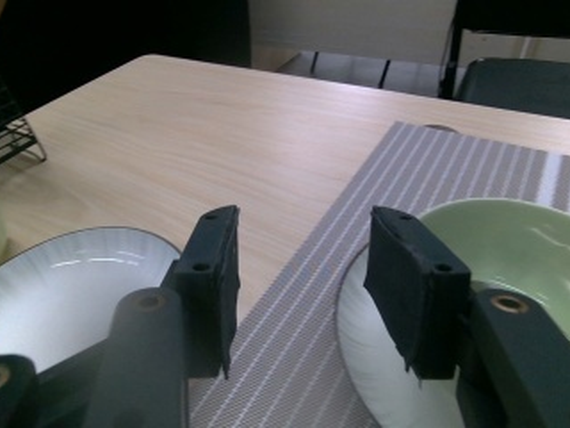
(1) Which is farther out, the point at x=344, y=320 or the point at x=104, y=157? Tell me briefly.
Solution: The point at x=104, y=157.
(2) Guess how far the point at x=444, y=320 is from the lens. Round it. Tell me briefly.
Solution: Around 3 inches.
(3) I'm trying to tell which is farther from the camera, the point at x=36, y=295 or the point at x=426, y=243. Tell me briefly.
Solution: Farther: the point at x=36, y=295
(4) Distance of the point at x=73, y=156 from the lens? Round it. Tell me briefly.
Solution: 18 inches, roughly.
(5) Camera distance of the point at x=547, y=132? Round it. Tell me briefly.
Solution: Roughly 16 inches.
